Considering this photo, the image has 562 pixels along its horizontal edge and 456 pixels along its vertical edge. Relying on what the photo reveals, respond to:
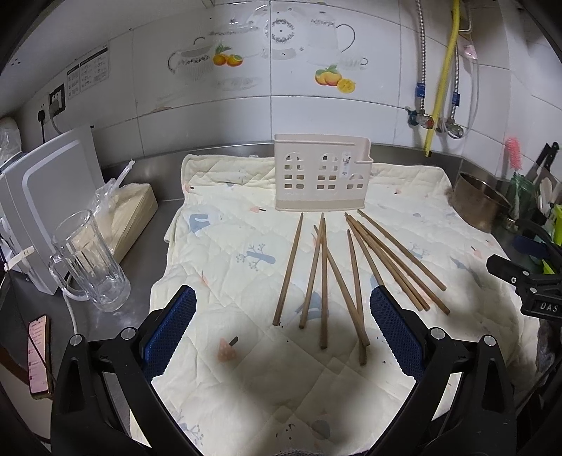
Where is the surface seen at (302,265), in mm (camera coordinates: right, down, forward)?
(29, 56, 311)

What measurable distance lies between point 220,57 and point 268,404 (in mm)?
583

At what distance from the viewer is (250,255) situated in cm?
32.7

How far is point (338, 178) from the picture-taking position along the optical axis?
1.295ft

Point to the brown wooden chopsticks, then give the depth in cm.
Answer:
(325, 281), 28.2 cm

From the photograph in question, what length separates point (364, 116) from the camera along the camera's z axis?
0.461 meters

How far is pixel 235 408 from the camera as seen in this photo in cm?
14.7

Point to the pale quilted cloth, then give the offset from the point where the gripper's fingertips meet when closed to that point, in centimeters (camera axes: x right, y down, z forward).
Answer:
[225,253], offset (-9.0, 0.7, 19.9)

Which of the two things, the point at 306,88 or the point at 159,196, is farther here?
the point at 159,196

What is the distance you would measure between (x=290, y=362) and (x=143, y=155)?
21.63 inches

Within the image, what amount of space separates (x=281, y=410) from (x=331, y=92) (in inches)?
22.33

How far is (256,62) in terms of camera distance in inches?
14.44

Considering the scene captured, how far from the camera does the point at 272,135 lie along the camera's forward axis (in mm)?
473

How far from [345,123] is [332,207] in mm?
223

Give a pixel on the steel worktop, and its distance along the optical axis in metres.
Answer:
[141,266], 0.312 metres

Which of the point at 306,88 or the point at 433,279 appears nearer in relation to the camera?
the point at 433,279

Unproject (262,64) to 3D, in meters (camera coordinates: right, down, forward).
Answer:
(-0.044, -0.352, 0.371)

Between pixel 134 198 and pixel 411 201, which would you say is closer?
pixel 134 198

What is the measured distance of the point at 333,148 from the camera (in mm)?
357

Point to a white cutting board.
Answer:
(45,196)

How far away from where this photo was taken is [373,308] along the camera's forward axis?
104 mm

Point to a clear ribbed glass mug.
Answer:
(87, 262)
